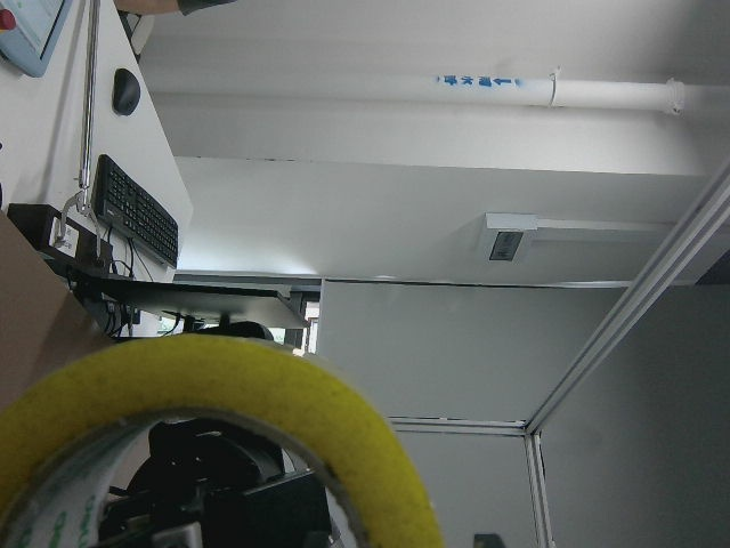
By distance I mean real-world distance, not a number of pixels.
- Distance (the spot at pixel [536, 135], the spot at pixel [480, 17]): 0.60 m.
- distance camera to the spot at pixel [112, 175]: 1.16 m.
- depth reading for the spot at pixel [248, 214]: 2.60 m.
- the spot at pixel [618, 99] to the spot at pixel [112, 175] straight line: 2.23 m.
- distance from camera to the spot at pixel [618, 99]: 2.44 m.
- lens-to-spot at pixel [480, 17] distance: 2.44 m.
